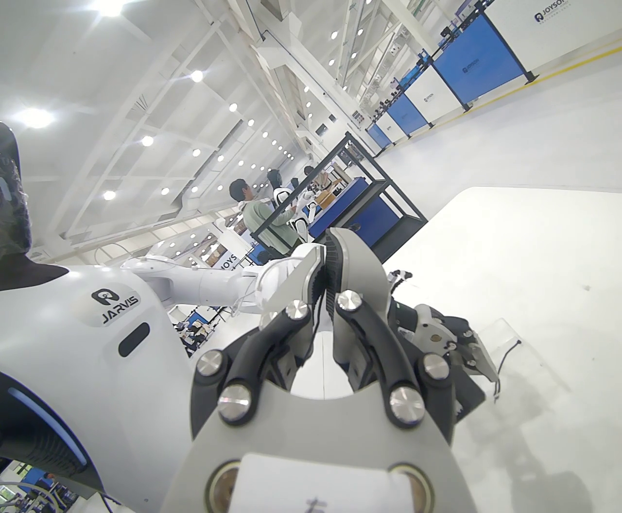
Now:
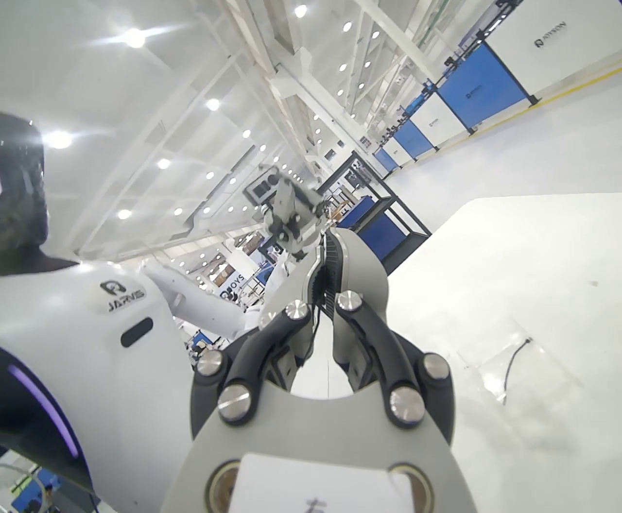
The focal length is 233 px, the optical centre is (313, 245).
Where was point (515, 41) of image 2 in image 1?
[514, 14]
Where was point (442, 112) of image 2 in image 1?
[438, 86]
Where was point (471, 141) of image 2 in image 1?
[466, 117]
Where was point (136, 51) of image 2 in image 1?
[113, 20]
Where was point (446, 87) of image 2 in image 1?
[442, 60]
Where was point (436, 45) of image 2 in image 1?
[432, 13]
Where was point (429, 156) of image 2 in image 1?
[423, 133]
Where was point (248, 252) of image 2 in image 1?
[239, 232]
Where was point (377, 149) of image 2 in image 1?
[370, 124]
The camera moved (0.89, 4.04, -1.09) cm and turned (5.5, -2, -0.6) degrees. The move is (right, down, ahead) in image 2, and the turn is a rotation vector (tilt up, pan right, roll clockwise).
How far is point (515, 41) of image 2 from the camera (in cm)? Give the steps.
Same point in image 1: (514, 14)
Lens distortion: too large to triangulate
Estimated depth ≈ 235.9 cm
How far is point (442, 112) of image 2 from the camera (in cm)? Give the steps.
Same point in image 1: (438, 86)
Lens distortion: too large to triangulate
Estimated depth ≈ 386.0 cm
